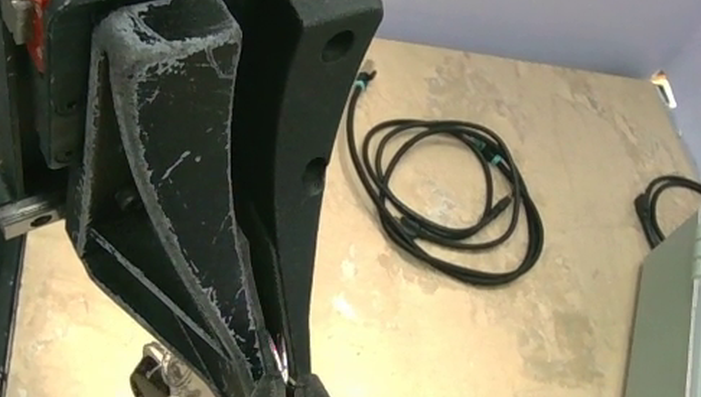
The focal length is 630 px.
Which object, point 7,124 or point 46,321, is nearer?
point 7,124

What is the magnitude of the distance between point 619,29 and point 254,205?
77.2 centimetres

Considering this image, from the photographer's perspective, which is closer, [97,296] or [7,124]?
[7,124]

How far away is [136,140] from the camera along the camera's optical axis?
0.106 m

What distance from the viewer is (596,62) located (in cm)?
84.3

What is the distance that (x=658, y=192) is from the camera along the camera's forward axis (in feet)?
2.355

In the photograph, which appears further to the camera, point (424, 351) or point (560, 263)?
point (560, 263)

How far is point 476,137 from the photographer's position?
0.659 meters

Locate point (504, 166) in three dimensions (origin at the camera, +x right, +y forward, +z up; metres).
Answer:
(0.153, 0.652, 0.030)

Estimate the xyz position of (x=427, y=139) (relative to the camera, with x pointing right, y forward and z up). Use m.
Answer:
(0.076, 0.648, 0.058)

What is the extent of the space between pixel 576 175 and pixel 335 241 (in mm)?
301

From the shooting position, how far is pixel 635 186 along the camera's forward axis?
716mm

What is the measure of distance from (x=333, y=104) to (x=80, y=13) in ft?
0.178

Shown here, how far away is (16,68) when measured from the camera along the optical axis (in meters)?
0.116

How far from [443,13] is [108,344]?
0.517 m

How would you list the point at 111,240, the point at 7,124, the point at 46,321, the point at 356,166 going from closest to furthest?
1. the point at 7,124
2. the point at 111,240
3. the point at 46,321
4. the point at 356,166

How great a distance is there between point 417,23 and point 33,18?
67.4 centimetres

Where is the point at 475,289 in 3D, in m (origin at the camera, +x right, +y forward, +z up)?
(0.110, 0.564, -0.082)

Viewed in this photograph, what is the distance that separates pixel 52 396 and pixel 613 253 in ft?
1.747

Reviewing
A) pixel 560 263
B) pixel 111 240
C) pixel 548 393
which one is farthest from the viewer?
pixel 560 263

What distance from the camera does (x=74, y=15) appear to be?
94mm

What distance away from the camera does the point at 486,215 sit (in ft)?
1.989

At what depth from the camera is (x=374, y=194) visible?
1.883ft
